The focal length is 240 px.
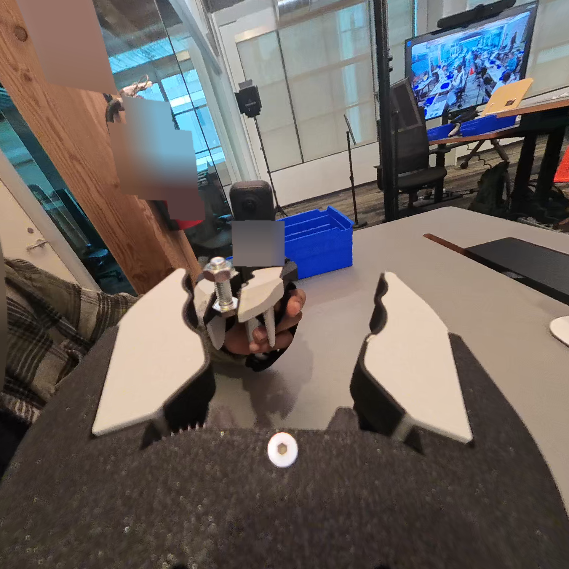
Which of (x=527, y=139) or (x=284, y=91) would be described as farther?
(x=284, y=91)

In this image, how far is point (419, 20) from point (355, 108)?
1.44 m

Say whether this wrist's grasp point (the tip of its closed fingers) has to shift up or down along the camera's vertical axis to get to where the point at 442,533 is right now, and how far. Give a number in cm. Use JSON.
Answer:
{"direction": "down", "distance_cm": 5.0}

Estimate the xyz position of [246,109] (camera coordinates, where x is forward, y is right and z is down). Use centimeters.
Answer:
(300.3, -48.3, -219.7)

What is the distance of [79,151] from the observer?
607 millimetres

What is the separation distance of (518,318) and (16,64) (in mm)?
1066

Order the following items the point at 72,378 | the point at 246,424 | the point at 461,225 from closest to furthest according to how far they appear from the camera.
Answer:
the point at 72,378
the point at 246,424
the point at 461,225

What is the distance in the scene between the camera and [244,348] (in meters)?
0.27

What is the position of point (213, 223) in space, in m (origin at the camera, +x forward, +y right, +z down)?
(2.743, -0.816, -0.700)

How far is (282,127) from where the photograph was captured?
4.50m

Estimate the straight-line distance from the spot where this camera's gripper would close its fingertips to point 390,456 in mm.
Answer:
107

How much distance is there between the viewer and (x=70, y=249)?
190.7cm

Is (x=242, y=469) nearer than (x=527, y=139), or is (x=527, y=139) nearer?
(x=242, y=469)

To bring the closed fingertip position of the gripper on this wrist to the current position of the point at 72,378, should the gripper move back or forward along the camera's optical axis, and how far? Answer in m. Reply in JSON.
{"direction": "back", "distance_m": 0.077}

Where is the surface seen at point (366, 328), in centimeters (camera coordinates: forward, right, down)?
(36.8, 12.6, 6.8)

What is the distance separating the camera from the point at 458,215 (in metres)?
0.65

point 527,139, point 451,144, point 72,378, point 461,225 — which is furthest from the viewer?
point 451,144

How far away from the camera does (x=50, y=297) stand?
0.35 meters

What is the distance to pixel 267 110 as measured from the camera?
4356 millimetres

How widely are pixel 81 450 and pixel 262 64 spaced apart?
18.097 feet

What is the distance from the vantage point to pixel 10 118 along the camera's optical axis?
7.924 ft

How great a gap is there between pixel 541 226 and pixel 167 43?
15.982 ft

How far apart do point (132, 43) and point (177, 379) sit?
195.25 inches

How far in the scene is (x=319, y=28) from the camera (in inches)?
153.50

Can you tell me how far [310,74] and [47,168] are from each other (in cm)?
421.0

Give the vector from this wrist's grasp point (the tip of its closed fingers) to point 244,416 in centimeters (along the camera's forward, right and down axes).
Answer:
(14.9, -4.9, 17.1)

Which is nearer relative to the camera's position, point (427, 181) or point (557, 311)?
point (557, 311)
